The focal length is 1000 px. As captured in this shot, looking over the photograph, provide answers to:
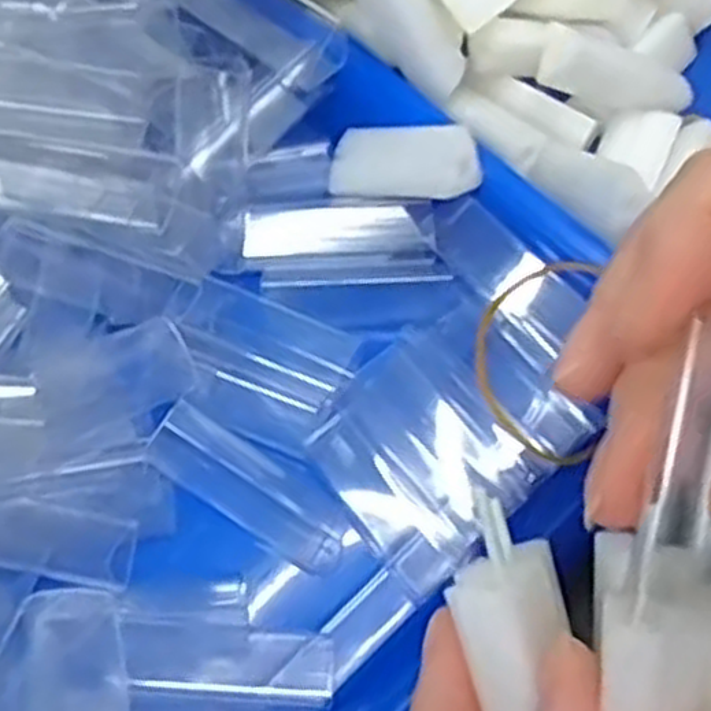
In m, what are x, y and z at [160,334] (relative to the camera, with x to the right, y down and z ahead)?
(-0.053, -0.006, 0.271)

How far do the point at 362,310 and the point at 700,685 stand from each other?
0.141 m

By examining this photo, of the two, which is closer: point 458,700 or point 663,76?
point 458,700

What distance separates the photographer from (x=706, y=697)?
6.94 inches

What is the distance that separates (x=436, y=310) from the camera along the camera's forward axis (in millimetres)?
284

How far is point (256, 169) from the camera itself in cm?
31.0

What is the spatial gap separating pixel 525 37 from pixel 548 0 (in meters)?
0.014

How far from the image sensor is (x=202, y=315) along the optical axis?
27.4 cm

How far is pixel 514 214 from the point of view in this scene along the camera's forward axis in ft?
0.912

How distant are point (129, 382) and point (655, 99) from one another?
0.572 feet

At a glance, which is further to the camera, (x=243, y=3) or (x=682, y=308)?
(x=243, y=3)

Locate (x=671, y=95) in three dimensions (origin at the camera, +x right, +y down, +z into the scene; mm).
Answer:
(94, -77, 300)

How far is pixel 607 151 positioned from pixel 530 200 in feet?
0.174

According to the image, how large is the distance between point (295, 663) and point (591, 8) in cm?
20.3

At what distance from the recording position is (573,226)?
275mm

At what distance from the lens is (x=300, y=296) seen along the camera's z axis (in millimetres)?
281

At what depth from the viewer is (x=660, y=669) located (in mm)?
173

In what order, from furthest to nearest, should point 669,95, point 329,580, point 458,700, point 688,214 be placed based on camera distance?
point 669,95 > point 329,580 > point 458,700 > point 688,214

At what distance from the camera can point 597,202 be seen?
276 mm

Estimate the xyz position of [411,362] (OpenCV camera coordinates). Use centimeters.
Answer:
(1.6, 0.2, 28.5)

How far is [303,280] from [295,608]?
9.0 cm

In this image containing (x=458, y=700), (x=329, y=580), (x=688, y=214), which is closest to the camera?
(x=688, y=214)

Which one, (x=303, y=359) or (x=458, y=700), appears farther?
(x=303, y=359)
